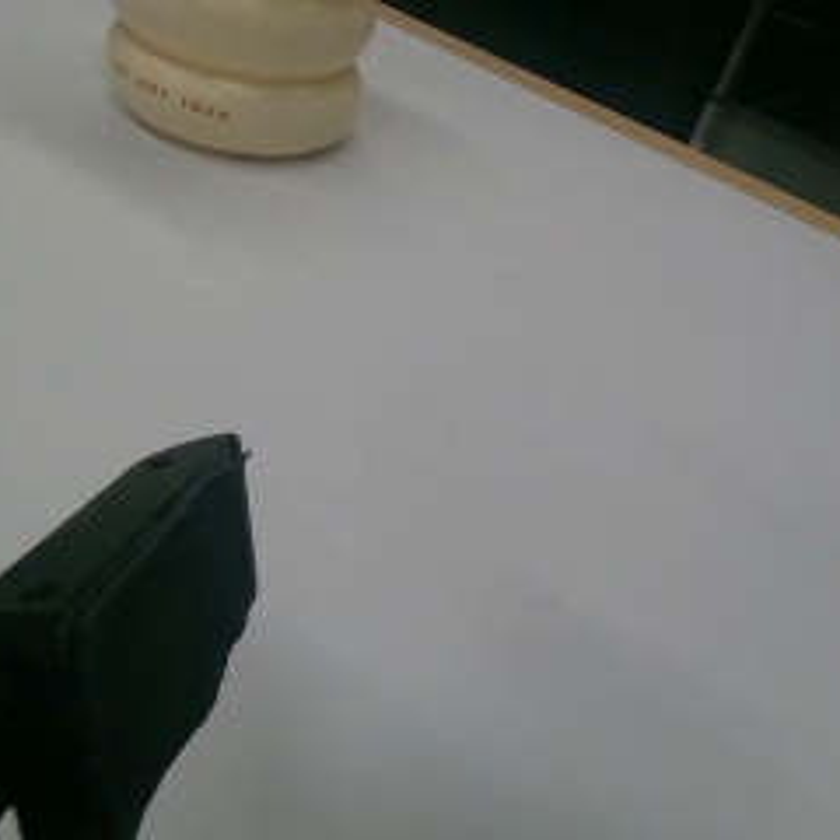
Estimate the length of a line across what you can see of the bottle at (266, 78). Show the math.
Physical size ≈ 9.4 cm
Opposite edges: (113, 78), (358, 78)
Size in pixels = 358 − 113 = 245 px
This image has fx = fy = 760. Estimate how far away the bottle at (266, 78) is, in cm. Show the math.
Depth = focal length × physical size ÷ size in pixels = 760 × 9.4 ÷ 245 = 29.2 cm
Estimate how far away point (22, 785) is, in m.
0.061
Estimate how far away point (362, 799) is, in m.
0.145
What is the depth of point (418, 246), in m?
0.298
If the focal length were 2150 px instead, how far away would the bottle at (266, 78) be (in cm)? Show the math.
Depth = focal length × physical size ÷ size in pixels = 2150 × 9.4 ÷ 245 = 82.5 cm
